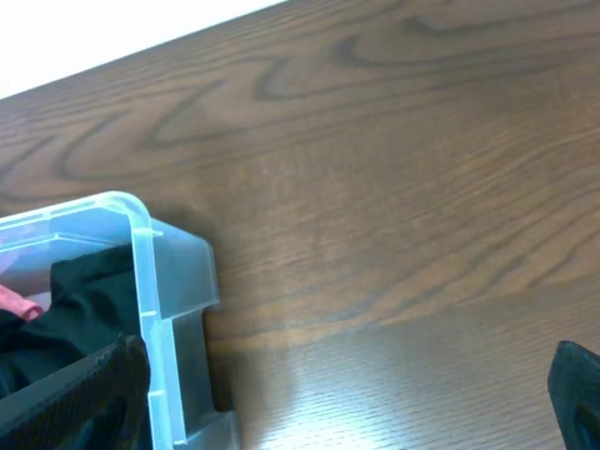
Prompt: Quick one: is the dark garment @ (11, 350) leftward of the tool tip?
Response: yes

Prompt: Quick one: is the container @ (9, 248) leftward of the tool tip?
Response: yes

Prompt: How far in the gripper's pointing direction does the dark garment @ (11, 350) lie beyond the fingertips? Tell me briefly.
Response: About 21.8 cm.

